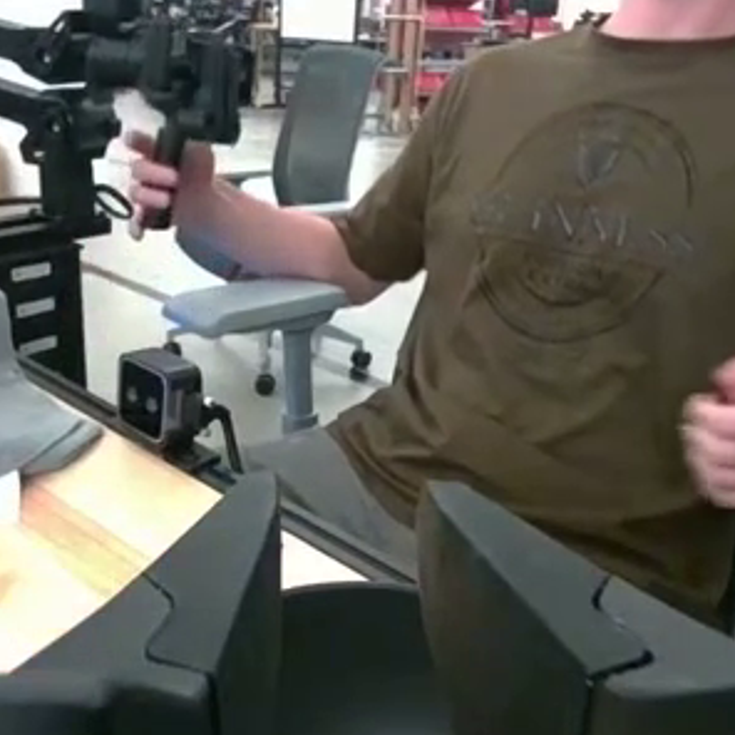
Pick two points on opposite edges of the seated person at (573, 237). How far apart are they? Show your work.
Physical span ≈ 48.2 cm
Opposite edges: (488, 50), (729, 578)
Span in pixels = √((729 − 488)² + (578 − 50)²) = 580 px
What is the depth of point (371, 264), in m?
0.826
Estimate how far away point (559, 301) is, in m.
0.606
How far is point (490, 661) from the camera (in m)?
0.079
